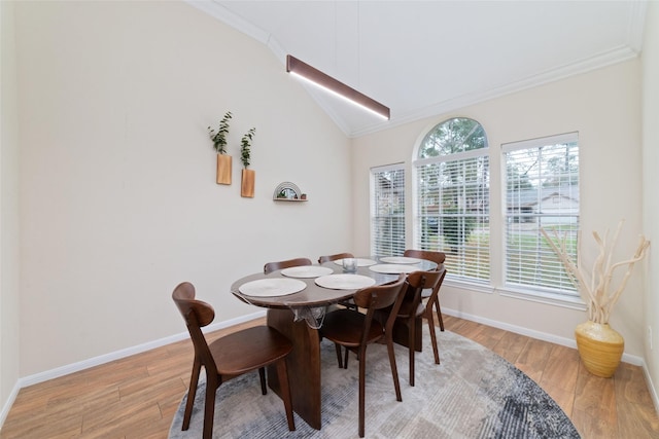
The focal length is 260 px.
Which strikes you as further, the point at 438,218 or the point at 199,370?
the point at 438,218

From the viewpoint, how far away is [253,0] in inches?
119

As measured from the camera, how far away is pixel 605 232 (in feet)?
7.51

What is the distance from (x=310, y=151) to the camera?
410 cm

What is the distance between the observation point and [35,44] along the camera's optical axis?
2.12 meters

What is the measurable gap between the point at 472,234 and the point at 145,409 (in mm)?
3657

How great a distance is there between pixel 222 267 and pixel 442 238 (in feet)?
9.63

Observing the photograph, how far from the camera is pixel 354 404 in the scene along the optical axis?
1.81 m

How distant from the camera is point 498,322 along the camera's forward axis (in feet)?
10.1

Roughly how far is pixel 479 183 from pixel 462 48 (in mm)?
1543

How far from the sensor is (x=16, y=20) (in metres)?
2.05

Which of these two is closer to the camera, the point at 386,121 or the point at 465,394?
the point at 465,394

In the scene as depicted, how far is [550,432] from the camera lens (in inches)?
61.9

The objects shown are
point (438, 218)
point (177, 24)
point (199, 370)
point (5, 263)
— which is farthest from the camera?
point (438, 218)

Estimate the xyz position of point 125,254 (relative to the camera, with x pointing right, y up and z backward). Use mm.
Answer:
(-1960, -336, -2525)

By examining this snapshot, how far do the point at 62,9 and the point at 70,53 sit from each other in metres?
0.35

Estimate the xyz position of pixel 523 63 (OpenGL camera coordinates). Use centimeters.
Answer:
(203, 163, -275)

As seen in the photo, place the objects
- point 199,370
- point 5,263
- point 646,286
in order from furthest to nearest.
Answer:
1. point 646,286
2. point 5,263
3. point 199,370

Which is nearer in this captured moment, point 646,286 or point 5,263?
point 5,263

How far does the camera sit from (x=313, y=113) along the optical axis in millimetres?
4160

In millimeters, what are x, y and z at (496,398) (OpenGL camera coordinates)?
(1182, -1265, -1860)

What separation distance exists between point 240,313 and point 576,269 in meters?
3.53

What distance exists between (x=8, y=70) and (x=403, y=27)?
340cm
